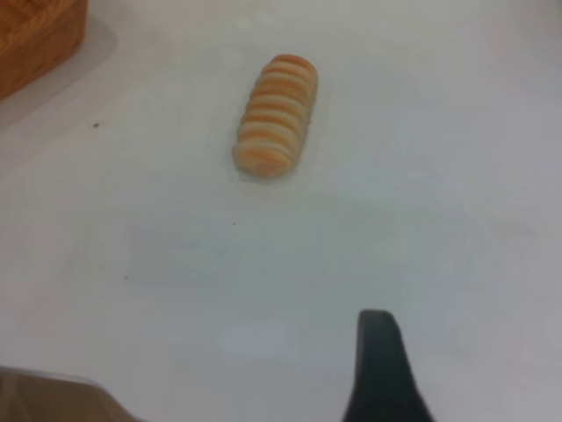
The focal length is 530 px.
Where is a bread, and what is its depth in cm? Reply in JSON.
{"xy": [275, 115], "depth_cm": 50.1}
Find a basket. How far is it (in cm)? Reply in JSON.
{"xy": [36, 40], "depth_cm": 49.9}
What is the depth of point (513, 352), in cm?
43.6
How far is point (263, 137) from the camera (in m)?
0.493
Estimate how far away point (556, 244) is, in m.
0.491
